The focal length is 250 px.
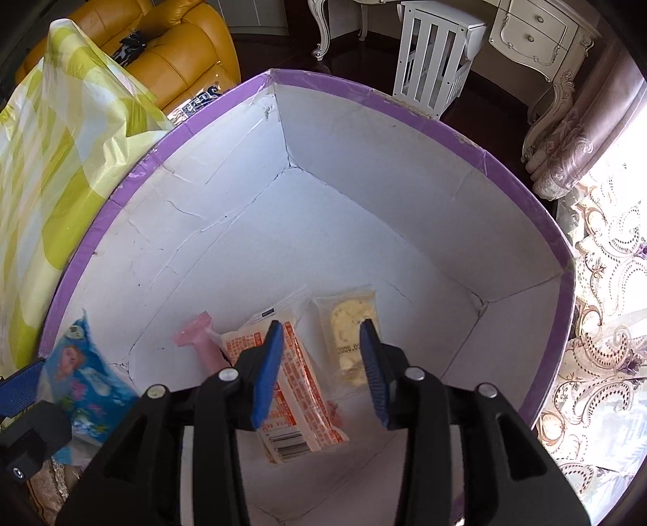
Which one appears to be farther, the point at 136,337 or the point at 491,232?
the point at 136,337

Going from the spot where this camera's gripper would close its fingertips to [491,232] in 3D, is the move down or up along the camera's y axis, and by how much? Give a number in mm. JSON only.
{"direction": "up", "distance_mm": 59}

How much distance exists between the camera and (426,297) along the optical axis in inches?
7.77

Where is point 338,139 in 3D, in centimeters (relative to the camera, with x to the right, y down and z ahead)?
(1.3, -9.7, 17.4)

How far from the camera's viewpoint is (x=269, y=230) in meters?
0.224

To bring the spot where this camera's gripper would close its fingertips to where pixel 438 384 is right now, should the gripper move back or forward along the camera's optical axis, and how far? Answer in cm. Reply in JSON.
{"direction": "back", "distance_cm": 6.0}

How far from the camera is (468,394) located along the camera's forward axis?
68 millimetres

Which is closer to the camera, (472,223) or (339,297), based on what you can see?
(472,223)

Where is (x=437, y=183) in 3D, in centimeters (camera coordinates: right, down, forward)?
(7.6, -5.5, 14.6)

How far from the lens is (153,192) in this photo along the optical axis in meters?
0.138

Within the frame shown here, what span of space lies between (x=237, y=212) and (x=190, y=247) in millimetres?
56

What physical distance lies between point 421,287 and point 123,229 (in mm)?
238

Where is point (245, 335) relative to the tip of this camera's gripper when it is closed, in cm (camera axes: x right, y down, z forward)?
(-5.1, 0.8, 2.4)

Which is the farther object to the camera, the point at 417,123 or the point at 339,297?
the point at 339,297

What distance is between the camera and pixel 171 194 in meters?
0.153

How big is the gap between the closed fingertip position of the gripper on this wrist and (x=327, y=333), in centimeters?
5.3

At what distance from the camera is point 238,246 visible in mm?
220

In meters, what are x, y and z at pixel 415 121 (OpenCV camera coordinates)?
(0.055, -0.085, 0.122)

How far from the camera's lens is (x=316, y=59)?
3.390ft

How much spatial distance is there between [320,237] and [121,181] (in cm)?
16.6

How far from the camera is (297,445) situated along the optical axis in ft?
0.433

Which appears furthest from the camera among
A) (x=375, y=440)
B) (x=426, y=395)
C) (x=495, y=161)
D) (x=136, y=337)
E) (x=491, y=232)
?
(x=136, y=337)

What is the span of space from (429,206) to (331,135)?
0.299ft

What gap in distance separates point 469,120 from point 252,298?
120.9 centimetres

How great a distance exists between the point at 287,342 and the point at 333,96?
16.4 centimetres

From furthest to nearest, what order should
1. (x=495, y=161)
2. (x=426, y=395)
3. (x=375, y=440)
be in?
(x=375, y=440) → (x=495, y=161) → (x=426, y=395)

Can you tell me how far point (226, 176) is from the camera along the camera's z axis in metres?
0.185
